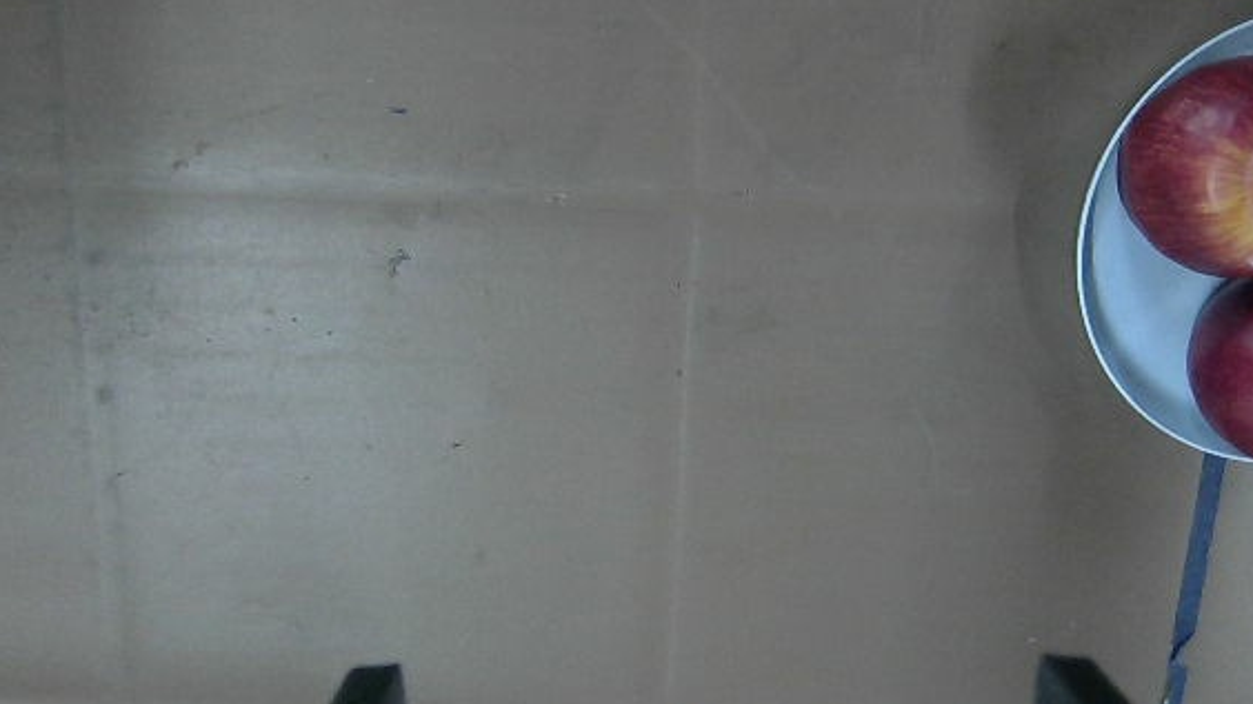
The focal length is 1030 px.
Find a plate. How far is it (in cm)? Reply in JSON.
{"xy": [1138, 300], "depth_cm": 42.5}
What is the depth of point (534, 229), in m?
0.422
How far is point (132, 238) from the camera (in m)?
0.420
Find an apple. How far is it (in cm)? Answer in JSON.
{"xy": [1234, 156], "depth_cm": 35.0}
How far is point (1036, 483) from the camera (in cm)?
44.9
